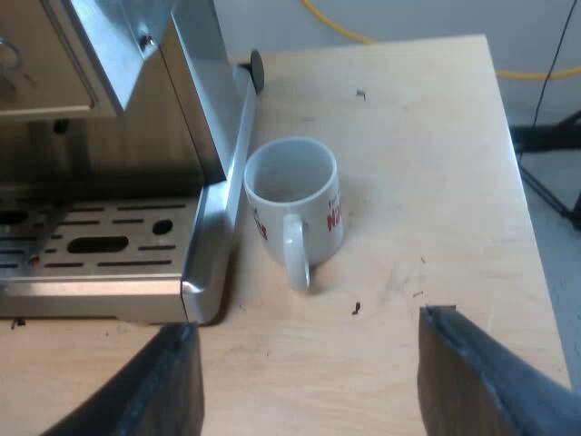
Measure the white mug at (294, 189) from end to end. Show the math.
Real size: about 11.8 cm
Endpoints: (279, 139), (316, 262)
Size in the image = sqrt((316 - 279)^2 + (262 - 139)^2) = 128 px
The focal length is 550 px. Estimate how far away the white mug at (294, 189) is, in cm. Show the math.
Distance from the camera = focal length * real size / size in the image = 550 * 11.8 / 128 = 50.7 cm
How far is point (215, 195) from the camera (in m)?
0.524
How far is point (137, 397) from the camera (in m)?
0.089
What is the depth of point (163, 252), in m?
0.483
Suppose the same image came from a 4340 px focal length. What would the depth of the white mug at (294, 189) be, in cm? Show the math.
Distance from the camera = focal length * real size / size in the image = 4340 * 11.8 / 128 = 400.1 cm
